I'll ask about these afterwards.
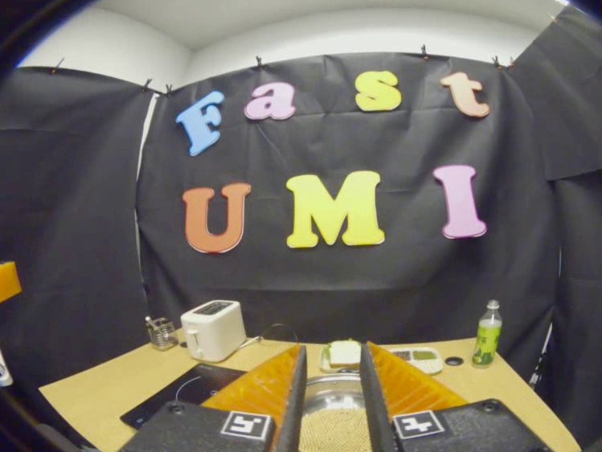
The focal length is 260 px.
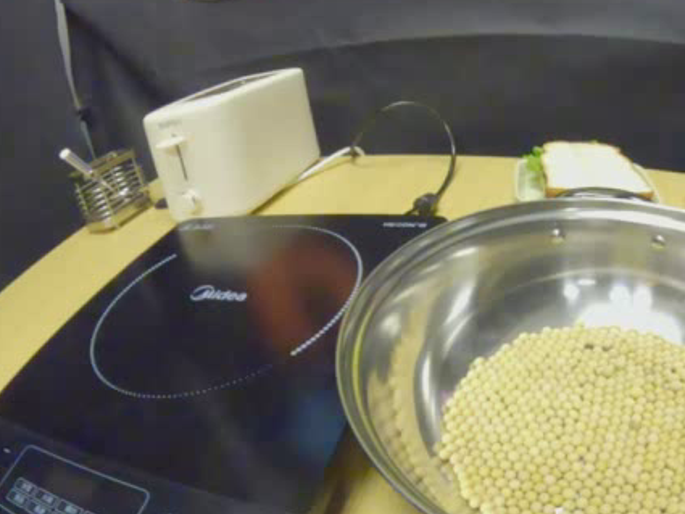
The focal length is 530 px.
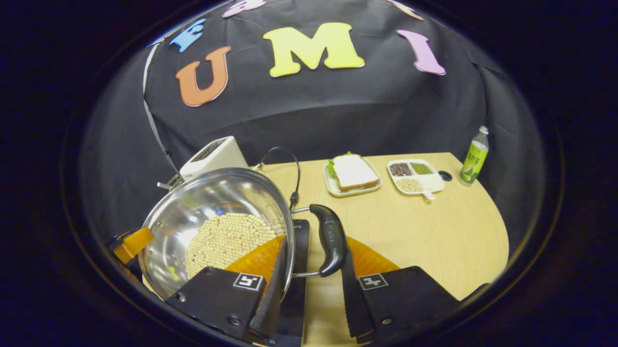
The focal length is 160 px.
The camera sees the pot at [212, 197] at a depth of 9.7 inches.
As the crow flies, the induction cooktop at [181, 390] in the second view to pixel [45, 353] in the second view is 5.8 inches.
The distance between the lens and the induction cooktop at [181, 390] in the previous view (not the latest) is 10.8 inches.
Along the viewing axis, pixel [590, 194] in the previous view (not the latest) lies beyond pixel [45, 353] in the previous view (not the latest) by 5.4 inches.
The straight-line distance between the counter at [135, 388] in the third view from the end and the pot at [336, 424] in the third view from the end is 20.3 inches.
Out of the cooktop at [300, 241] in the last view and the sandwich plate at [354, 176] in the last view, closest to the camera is the cooktop.
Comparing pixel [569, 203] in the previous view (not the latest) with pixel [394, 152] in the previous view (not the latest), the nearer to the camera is pixel [569, 203] in the previous view (not the latest).
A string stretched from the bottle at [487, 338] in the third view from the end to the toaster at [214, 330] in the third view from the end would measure 29.3 inches.
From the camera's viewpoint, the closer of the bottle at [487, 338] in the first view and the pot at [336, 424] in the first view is the pot.
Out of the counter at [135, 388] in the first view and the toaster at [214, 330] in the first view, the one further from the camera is the toaster.
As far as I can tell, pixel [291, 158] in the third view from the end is 41.6 inches from the camera.
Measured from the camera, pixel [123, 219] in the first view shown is 38.3 inches away.
